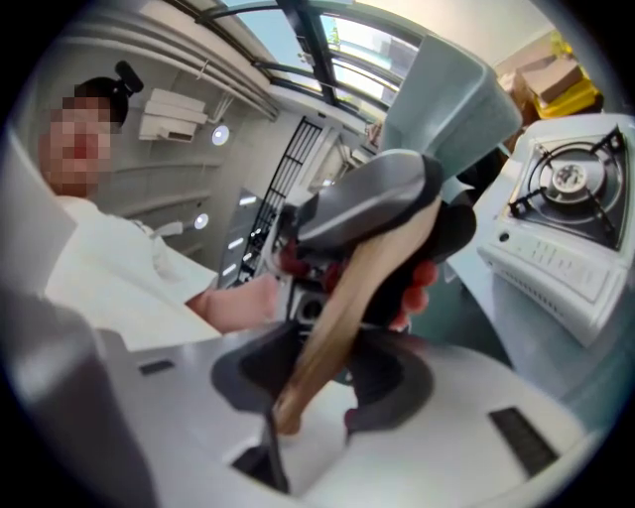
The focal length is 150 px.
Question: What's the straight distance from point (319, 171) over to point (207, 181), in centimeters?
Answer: 486.2 centimeters.

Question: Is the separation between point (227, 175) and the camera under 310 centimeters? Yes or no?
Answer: No.

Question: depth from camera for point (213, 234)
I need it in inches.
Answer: 265.4 inches.

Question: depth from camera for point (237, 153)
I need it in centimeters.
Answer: 502.2 centimeters.

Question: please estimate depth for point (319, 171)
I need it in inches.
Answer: 202.0 inches.

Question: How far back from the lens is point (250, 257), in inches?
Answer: 286.0 inches.

